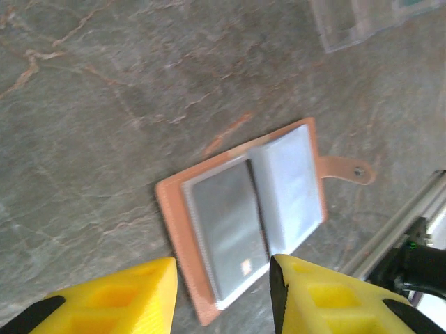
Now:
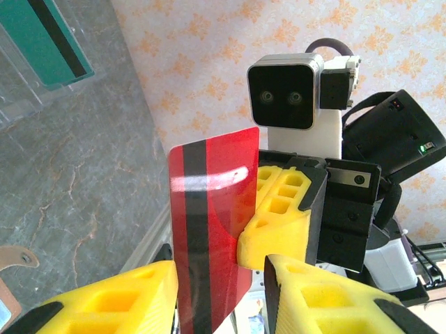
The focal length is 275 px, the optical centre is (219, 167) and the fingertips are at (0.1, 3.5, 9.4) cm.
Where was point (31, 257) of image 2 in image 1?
[365, 172]
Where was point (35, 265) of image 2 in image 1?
[365, 182]
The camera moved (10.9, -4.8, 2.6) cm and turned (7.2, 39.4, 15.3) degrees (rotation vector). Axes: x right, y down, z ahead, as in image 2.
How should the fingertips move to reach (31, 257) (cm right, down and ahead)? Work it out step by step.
Match in image 1: (365, 172)
Lens distortion: small
Without the rotation = (365, 172) rotated by (-7.2, -39.4, -15.3) degrees = (167, 195)
Disparity in x = 167 - 31 = 136 px
Pixels from centre = 167 - 219 = -52 px
Depth = (focal length × move right - pixels from centre × move ahead) / disparity = (275 × 10.9 - (-52) × 2.6) / 136 = (2997.5 - (-135.2)) / 136 = 3132.7 / 136 = 23.0 cm
Right of the camera ≈ -16.0 cm
Down from the camera ≈ 7.6 cm
From the fingertips = (right, down, depth) - fingertips = (-16.0, 7.6, 23.0) - (0.1, 3.5, 9.4) = (-16.1, 4.1, 13.6) cm
Between the fingers? no
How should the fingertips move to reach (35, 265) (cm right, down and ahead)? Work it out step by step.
Match in image 1: (365, 182)
Lens distortion: small
Without the rotation = (365, 182) rotated by (-7.2, -39.4, -15.3) degrees = (169, 204)
Disparity in x = 169 - 35 = 134 px
Pixels from centre = 169 - 219 = -50 px
Depth = (focal length × move right - pixels from centre × move ahead) / disparity = (275 × 10.9 - (-50) × 2.6) / 134 = (2997.5 - (-130)) / 134 = 3127.5 / 134 = 23.3 cm
Right of the camera ≈ -15.8 cm
Down from the camera ≈ 8.4 cm
From the fingertips = (right, down, depth) - fingertips = (-15.8, 8.4, 23.3) - (0.1, 3.5, 9.4) = (-15.9, 4.9, 13.9) cm
Between the fingers? no
